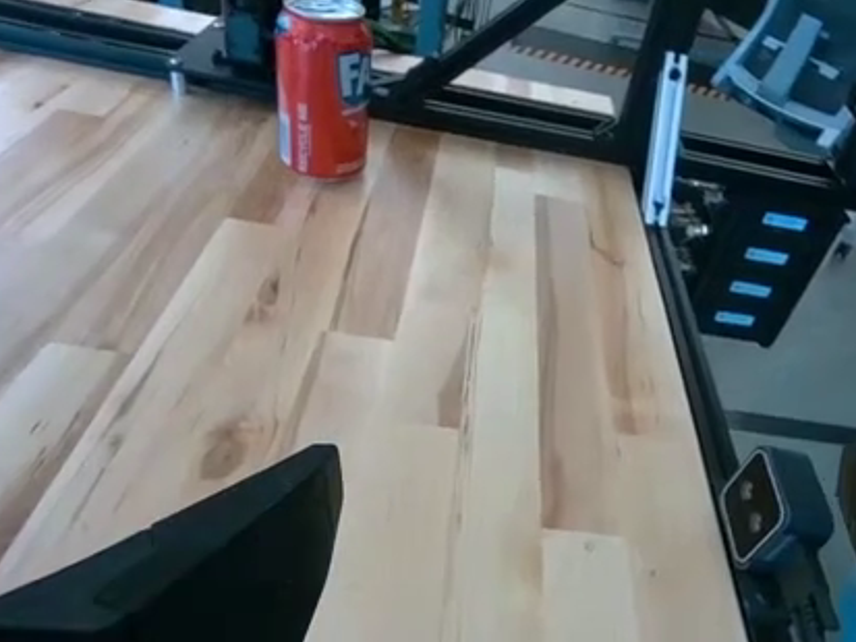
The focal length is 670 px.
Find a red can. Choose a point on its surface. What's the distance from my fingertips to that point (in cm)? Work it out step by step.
Where the fingertips would meet: at (591, 479), depth ≈ 11.0 cm
Red can: at (324, 38), depth ≈ 45.6 cm
Forward = object depth − fingertip depth = 45.6 − 11.0 = 34.6 cm
Right of the fingertips ≈ -15.0 cm
Down from the fingertips ≈ -24.0 cm
Straight-line distance = √(forward² + right² + down²) = √(34.6² + (-15.0)² + (-24.0)²) = 44.7 cm
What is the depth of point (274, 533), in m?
0.084
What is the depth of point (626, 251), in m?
0.544
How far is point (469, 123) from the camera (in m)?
0.641
